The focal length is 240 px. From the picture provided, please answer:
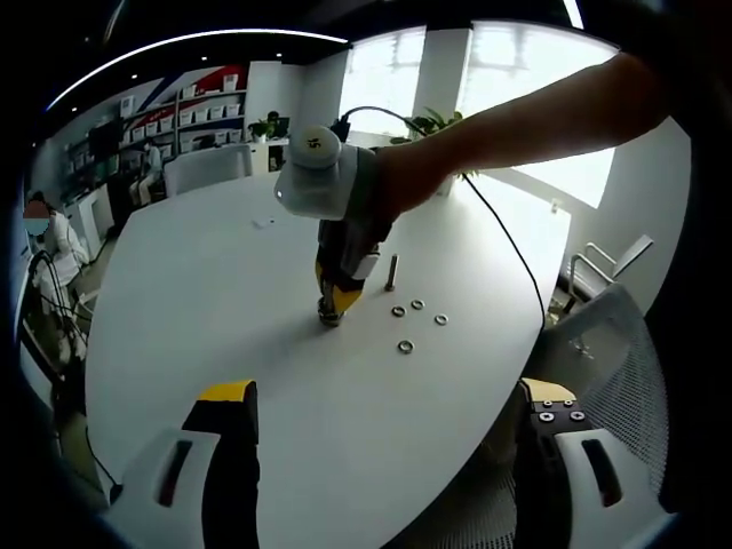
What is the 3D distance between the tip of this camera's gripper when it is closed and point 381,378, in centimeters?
14.3

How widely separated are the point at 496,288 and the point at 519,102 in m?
0.335

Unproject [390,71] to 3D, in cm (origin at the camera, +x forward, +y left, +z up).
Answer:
(257.9, -15.8, 306.1)

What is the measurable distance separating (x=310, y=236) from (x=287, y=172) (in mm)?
337

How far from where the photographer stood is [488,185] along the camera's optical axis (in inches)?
55.42

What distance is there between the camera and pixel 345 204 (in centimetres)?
18.6

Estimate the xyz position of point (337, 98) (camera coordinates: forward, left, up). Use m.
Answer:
(3.389, 0.744, 3.220)

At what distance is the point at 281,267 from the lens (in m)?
0.392

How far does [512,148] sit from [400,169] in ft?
0.356

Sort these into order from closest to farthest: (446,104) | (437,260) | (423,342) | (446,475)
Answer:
(446,475)
(423,342)
(437,260)
(446,104)

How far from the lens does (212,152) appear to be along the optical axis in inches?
37.17

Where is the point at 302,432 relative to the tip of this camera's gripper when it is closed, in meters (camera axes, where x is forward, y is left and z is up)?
(0.070, 0.076, -0.084)

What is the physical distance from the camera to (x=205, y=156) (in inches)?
36.85

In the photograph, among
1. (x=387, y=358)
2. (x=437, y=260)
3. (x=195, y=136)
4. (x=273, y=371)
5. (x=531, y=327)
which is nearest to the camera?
(x=273, y=371)

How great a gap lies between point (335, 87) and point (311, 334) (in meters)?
4.714

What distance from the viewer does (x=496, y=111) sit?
165mm

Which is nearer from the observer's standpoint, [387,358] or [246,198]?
[387,358]

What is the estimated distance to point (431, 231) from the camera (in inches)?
23.38

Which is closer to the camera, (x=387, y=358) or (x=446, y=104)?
(x=387, y=358)

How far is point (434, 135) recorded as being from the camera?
0.628ft

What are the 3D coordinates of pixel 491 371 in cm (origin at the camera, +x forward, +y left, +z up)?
(26.8, -14.1, -11.5)

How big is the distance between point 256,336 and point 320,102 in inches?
196.14

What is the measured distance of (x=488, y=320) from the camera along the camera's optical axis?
34.6 centimetres

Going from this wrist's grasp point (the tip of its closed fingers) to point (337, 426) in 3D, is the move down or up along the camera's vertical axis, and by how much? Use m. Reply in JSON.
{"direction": "down", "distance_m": 0.080}

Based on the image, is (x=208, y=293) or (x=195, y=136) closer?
(x=208, y=293)

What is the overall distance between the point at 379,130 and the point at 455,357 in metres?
3.729

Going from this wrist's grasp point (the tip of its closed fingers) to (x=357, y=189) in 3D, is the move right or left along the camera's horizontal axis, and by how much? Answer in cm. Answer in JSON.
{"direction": "left", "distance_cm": 2.2}
